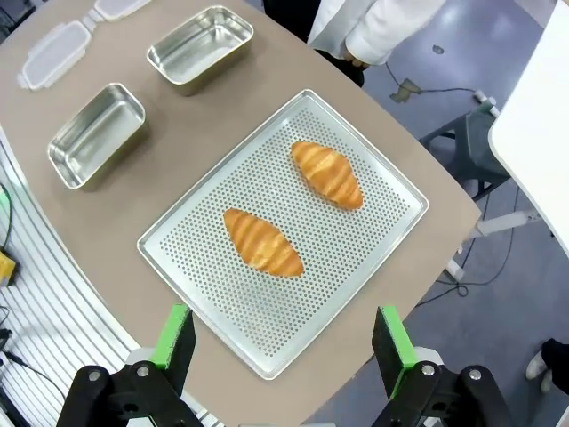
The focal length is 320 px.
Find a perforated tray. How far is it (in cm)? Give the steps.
Pixel: (268, 316)
Edges: (219, 163), (351, 296)
Span in pixels = √((351 − 219)² + (296 − 163)²) = 187 px
Real span ≈ 30.8 cm
Depth = focal length × real span ÷ span in pixels = 320 × 30.8 ÷ 187 = 52.7 cm
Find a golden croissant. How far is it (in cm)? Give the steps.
Pixel: (263, 248)
Edges: (229, 209), (288, 276)
Span in pixels = √((288 − 229)² + (276 − 209)²) = 89 px
Real span ≈ 13.6 cm
Depth = focal length × real span ÷ span in pixels = 320 × 13.6 ÷ 89 = 48.9 cm
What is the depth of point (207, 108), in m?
0.545
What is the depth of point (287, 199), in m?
0.526
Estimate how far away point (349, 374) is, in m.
0.485
